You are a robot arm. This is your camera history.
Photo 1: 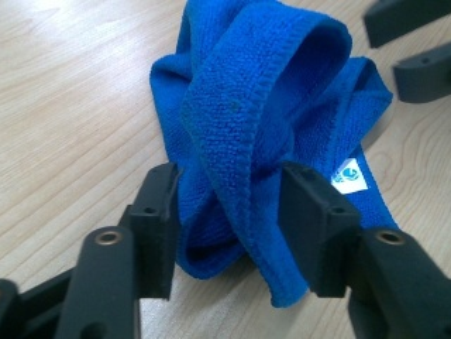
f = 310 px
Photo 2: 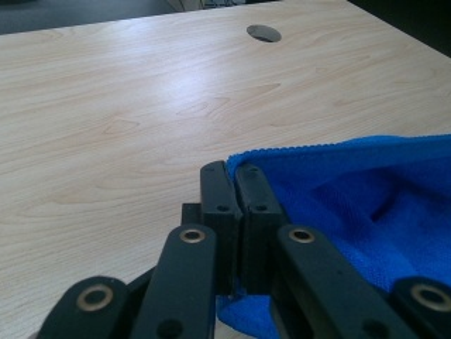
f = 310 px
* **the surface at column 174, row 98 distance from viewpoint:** 29.9 cm
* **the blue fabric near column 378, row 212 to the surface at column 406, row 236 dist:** 2.7 cm
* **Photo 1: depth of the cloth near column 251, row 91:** 8.2 cm
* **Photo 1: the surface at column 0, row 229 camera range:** 14.0 cm
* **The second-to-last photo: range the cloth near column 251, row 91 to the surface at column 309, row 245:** 4.3 cm
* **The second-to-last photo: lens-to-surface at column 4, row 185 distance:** 15.3 cm
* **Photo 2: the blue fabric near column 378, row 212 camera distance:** 24.2 cm
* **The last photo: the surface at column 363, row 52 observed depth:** 44.6 cm
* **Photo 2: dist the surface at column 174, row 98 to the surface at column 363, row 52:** 29.9 cm
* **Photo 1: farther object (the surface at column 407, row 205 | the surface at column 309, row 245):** The surface at column 407, row 205
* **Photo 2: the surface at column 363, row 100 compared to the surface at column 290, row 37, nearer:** The surface at column 363, row 100
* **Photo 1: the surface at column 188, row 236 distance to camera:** 10.3 cm
